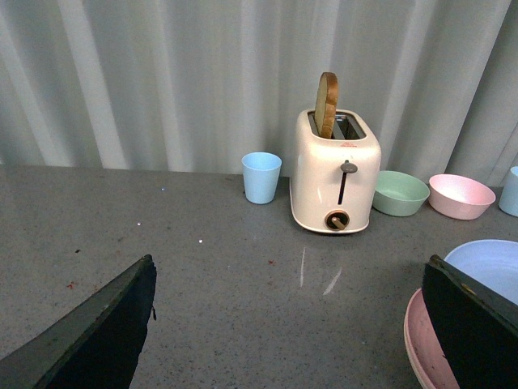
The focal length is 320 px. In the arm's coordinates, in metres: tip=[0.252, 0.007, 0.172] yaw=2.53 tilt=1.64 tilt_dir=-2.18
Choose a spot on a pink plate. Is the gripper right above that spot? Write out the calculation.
Pink plate: pixel (435, 377)
Going straight down, the gripper lands: below the image
Offset right in the image ≈ 0.184 m
Offset up in the image ≈ 0.138 m
Image right, in the arm's axes = (cos(yaw), sin(yaw)) = (cos(2.53), sin(2.53)) = (-0.819, 0.574)
Image up, in the arm's axes = (-sin(yaw), cos(yaw)) = (-0.574, -0.819)
Move = offset right × image right + offset up × image up = 0.184 × (-0.819, 0.574) + 0.138 × (-0.574, -0.819) = (-0.230, -0.007) m
New position = tip + move = (0.252, 0.007) + (-0.230, -0.007) = (0.022, 0.000) m
Distance to move = √((-0.230)² + (-0.007)²) = 0.230 m
Lined up (within 0.02 m)? 0.230 ≥ 0.02, so no
